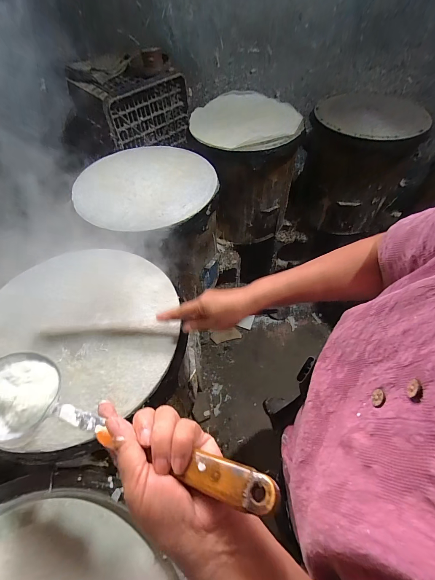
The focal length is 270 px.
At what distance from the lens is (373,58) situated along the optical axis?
113.0cm

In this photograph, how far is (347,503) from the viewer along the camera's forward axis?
0.200m

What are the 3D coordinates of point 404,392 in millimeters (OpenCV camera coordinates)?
(144, 79, 210)

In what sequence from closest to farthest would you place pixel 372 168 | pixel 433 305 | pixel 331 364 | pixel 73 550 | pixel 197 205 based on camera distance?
pixel 433 305, pixel 331 364, pixel 73 550, pixel 197 205, pixel 372 168

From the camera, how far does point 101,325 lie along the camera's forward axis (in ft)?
1.463

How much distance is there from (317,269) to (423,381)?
21.1cm

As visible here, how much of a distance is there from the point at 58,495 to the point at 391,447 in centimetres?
51.0

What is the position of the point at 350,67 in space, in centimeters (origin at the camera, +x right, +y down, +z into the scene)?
(56.1, -93.6, 114.5)

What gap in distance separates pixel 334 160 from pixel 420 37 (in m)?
0.761

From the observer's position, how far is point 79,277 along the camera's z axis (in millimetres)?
514

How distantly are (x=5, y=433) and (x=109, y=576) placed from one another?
289mm

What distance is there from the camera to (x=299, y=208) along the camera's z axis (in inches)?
44.03

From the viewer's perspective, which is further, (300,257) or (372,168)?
(300,257)

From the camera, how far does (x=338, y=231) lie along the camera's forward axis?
1.111 m

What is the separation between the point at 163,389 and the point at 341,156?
2.853 feet

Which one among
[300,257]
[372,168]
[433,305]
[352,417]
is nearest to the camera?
[433,305]

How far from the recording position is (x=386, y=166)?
89.4cm

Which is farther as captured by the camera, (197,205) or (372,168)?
(372,168)

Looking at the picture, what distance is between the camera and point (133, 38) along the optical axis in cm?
93.8

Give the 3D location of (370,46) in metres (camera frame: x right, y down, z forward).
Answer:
(0.620, -0.987, 1.105)

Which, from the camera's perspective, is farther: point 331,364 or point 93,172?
point 93,172

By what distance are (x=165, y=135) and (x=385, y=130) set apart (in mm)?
746

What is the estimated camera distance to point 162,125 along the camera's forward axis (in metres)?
0.989
